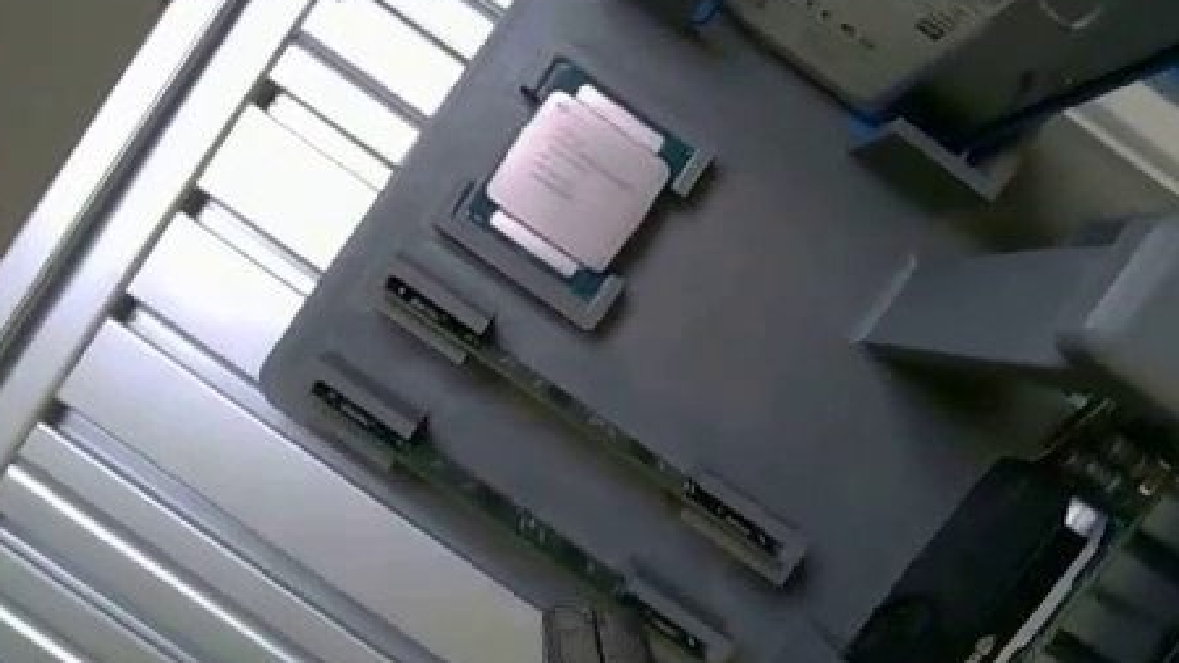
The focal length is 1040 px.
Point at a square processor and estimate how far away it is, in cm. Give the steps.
Location: (580, 179)
Opposite edges: (519, 134), (643, 217)
Apparent size = sqrt((643 - 519)**2 + (217 - 134)**2) = 149 px
True size ~ 4.3 cm
Distance = focal length * true size / apparent size = 1040 * 4.3 / 149 = 30.0 cm
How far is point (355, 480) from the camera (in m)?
0.326
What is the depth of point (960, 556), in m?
0.268
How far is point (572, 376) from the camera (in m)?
0.312
